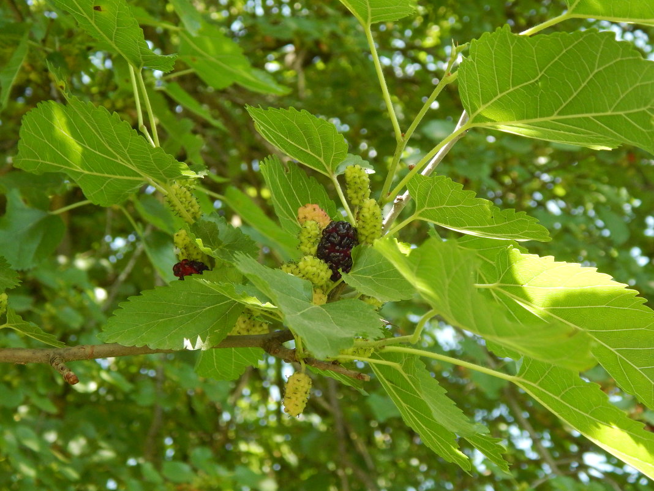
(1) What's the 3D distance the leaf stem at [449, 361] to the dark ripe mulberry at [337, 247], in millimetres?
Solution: The actual distance between the leaf stem at [449, 361] and the dark ripe mulberry at [337, 247] is close to 57 mm.
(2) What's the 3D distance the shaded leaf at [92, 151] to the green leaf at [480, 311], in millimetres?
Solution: The actual distance between the shaded leaf at [92, 151] and the green leaf at [480, 311] is close to 170 mm.
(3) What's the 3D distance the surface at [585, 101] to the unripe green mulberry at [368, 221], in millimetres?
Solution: The actual distance between the surface at [585, 101] and the unripe green mulberry at [368, 221] is close to 86 mm.
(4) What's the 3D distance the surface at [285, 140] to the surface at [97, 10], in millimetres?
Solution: The actual distance between the surface at [285, 140] and the surface at [97, 10] is close to 87 mm.
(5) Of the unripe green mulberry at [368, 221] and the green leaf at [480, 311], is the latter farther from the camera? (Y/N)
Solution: N
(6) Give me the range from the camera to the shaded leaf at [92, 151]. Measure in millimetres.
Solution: From the lens, the shaded leaf at [92, 151] is about 377 mm away.
